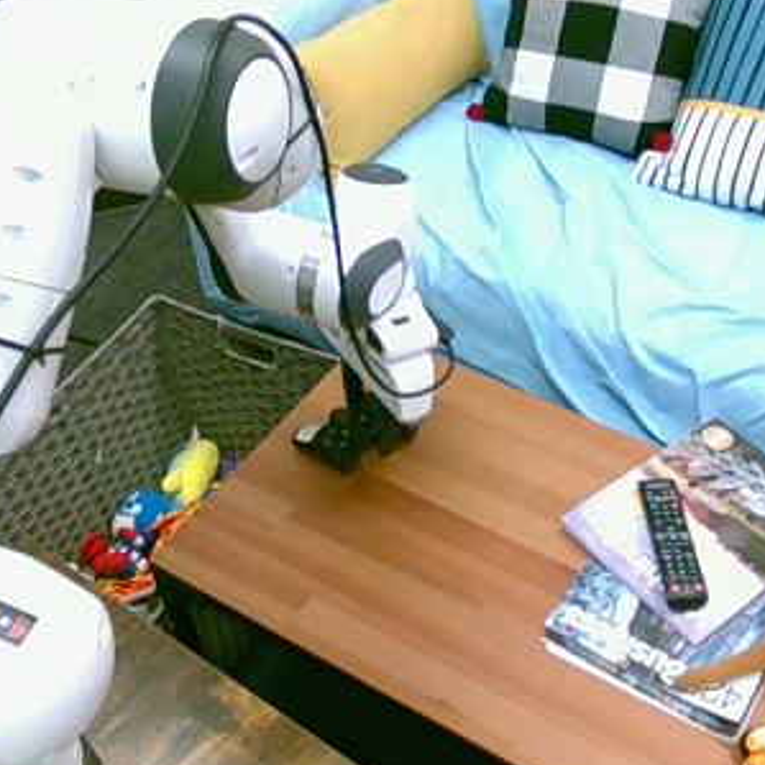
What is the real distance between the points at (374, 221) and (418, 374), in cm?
17.8
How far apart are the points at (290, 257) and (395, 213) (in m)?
0.116
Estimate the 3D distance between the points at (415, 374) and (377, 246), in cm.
16.3
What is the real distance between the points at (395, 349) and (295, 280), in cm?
14.1
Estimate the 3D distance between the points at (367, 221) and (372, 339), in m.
0.142
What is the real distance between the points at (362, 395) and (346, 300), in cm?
29.9
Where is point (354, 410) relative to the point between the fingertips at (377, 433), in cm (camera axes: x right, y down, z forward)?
-2.9, -2.8, 1.1
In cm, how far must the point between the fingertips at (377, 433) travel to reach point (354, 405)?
4.5
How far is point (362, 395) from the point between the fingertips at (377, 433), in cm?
5.0
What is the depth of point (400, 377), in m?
1.096
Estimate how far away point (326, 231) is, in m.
1.002
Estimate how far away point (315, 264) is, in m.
0.983
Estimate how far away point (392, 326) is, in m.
1.091
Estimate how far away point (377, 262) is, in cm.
98.6
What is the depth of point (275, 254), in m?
0.995
